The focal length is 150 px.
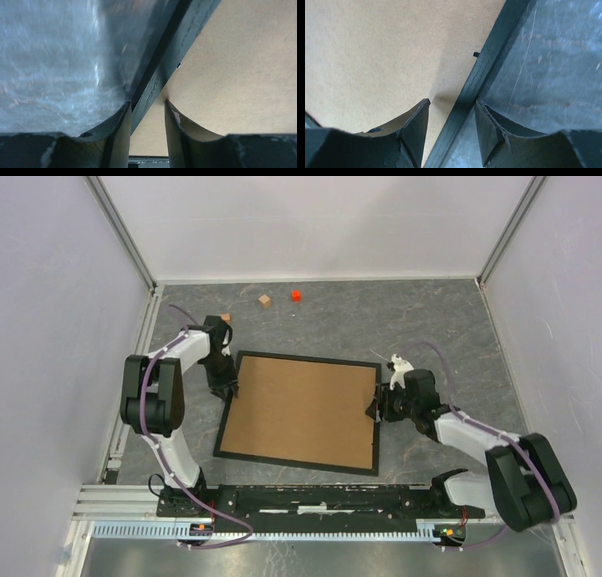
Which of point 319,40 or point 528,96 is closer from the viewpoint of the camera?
point 528,96

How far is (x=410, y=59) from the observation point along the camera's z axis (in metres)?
0.165

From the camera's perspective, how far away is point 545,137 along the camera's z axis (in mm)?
39

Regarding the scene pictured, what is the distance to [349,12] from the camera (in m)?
0.192

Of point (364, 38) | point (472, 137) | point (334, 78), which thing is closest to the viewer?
point (472, 137)

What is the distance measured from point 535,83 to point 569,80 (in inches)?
0.98

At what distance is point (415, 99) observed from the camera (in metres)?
0.170

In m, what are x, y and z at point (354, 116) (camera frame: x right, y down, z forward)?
(-0.139, 0.045, 0.212)

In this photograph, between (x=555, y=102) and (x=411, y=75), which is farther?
(x=411, y=75)

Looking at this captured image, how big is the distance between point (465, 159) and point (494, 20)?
0.476 feet

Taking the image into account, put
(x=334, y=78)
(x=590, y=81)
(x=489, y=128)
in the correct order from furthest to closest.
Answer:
(x=334, y=78) → (x=590, y=81) → (x=489, y=128)

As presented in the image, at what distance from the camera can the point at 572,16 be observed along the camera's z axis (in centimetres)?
11.5

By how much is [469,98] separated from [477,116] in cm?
2.7

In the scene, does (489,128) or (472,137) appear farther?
(472,137)

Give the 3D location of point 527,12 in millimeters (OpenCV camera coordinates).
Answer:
(63, -60, 126)

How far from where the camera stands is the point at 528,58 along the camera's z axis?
0.428 ft

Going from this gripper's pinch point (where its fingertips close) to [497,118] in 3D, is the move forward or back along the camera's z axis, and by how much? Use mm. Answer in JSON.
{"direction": "back", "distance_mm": 57}

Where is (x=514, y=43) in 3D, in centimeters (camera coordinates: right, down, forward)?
(5.5, -3.6, 13.3)

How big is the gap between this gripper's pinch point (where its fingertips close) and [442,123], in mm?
33

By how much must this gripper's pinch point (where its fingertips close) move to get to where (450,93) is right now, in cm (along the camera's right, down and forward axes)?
(-0.1, -0.8, 0.8)

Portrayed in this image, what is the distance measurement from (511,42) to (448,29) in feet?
0.196

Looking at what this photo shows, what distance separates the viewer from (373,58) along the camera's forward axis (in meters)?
0.185

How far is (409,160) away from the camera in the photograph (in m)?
0.080

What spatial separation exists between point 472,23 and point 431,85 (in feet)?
0.241

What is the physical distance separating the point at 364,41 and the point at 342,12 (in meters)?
0.054

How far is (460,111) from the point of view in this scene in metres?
0.153

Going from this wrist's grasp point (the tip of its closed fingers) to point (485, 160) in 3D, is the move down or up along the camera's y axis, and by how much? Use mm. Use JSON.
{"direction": "down", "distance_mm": 31}
